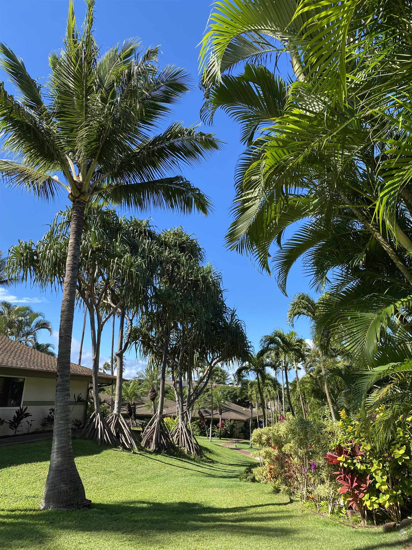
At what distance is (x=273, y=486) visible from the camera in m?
10.2

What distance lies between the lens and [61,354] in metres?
7.26

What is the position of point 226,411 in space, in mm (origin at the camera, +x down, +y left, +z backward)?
(17130, -2533, -43688)

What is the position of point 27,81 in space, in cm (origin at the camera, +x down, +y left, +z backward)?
(-422, 390, -759)

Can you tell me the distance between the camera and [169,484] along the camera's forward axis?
34.6ft

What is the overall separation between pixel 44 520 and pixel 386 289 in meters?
6.56

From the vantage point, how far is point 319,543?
5.32m

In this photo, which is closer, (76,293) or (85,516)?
(85,516)

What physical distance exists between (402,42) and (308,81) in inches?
29.3

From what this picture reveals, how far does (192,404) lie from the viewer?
18.6 metres

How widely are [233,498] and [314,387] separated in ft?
60.6

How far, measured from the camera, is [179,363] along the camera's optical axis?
1841 centimetres

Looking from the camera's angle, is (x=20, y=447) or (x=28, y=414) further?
(x=28, y=414)

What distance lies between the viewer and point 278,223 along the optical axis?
487 cm

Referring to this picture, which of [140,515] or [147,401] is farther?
[147,401]

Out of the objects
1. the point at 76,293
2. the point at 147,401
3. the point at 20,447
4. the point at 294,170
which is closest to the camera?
the point at 294,170

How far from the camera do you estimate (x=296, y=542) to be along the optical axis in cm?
546

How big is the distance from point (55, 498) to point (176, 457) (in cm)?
1027

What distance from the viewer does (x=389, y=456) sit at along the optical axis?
19.5ft

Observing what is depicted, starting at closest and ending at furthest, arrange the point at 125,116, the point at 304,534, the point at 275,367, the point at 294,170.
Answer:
the point at 294,170
the point at 304,534
the point at 125,116
the point at 275,367

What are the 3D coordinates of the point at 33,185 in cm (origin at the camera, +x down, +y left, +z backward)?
(-229, 444, -895)

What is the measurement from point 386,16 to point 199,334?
1538cm

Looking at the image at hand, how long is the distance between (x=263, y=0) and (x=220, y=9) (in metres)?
0.44
